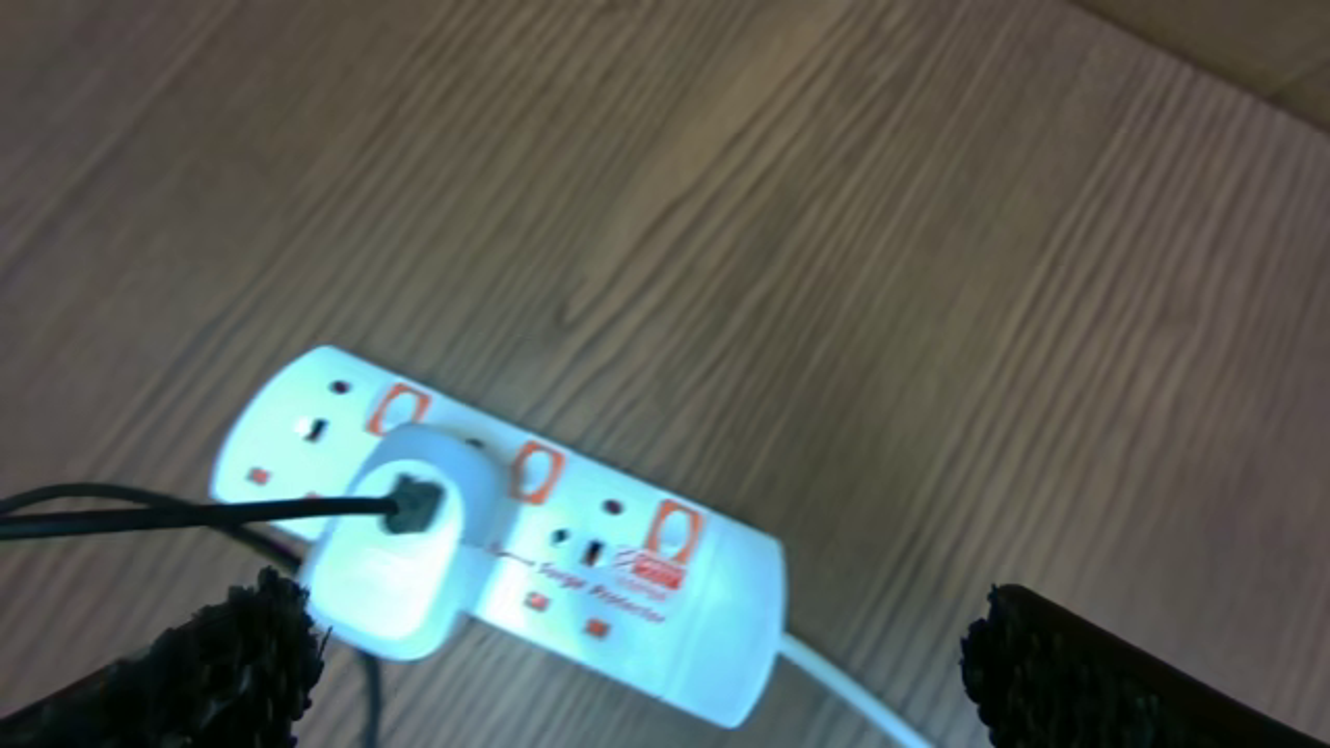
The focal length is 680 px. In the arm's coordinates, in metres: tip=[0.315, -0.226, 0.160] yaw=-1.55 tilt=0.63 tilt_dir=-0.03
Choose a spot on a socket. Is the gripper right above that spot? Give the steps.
Socket: pixel (634, 574)
Going straight down, the gripper lands at: (642, 553)
Gap right in the picture ≈ -0.003 m
Gap up in the picture ≈ -0.007 m
Picture right, in the arm's axes = (cos(yaw), sin(yaw)) = (cos(-1.55), sin(-1.55)) = (0.021, -1.000)
Picture up, in the arm's axes = (-sin(yaw), cos(yaw)) = (1.000, 0.021)
Move = gap right · picture right + gap up · picture up = -0.003 · (0.021, -1.000) + (-0.007) · (1.000, 0.021) = (-0.007, 0.003) m
Target = tip + move = (0.315, -0.226) + (-0.007, 0.003) = (0.308, -0.223) m
Distance to move = √((-0.007)² + 0.003²) = 0.008 m
Lined up (within 0.02 m)? 0.008 < 0.02, so yes
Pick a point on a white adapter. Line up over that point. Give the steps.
White adapter: pixel (406, 545)
Going straight down, the gripper lands at: (642, 553)
Gap right in the picture ≈ -0.071 m
Gap up in the picture ≈ 0.004 m
Picture right, in the arm's axes = (cos(yaw), sin(yaw)) = (cos(-1.55), sin(-1.55)) = (0.021, -1.000)
Picture up, in the arm's axes = (-sin(yaw), cos(yaw)) = (1.000, 0.021)
Move = gap right · picture right + gap up · picture up = -0.071 · (0.021, -1.000) + 0.004 · (1.000, 0.021) = (0.003, 0.071) m
Target = tip + move = (0.315, -0.226) + (0.003, 0.071) = (0.318, -0.155) m
Distance to move = √(0.003² + 0.071²) = 0.071 m
Lined up before moving (within 0.02 m)? 0.071 ≥ 0.02, so no
